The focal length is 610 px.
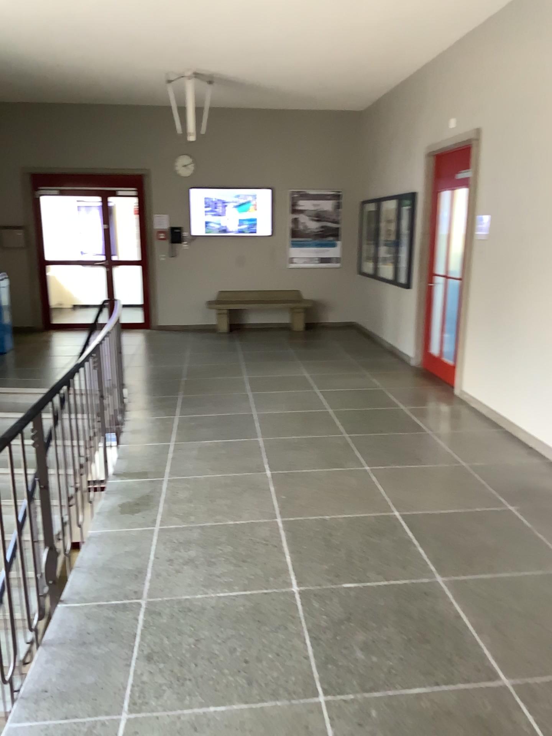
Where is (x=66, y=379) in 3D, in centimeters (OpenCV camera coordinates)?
(-109, 10, 319)

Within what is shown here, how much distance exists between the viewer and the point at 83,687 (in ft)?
7.23

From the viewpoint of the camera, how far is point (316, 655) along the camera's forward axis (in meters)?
2.37

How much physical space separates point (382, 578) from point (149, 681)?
1.17m

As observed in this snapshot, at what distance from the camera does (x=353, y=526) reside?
337 centimetres

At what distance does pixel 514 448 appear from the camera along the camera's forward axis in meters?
4.53

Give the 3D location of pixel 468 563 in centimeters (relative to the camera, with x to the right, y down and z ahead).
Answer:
(95, 100, 299)

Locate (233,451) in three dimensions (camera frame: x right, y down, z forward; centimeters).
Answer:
(-31, 68, 450)

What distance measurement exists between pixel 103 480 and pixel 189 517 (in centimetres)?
80

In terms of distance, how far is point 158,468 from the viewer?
165 inches

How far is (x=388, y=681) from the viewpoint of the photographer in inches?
88.0

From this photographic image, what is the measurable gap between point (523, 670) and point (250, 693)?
1.03 metres

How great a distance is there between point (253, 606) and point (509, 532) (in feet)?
4.94

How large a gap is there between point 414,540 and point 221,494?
1212 millimetres

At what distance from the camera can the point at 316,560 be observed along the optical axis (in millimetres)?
3029

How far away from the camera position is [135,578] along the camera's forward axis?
2.89 meters

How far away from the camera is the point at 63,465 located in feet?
9.85
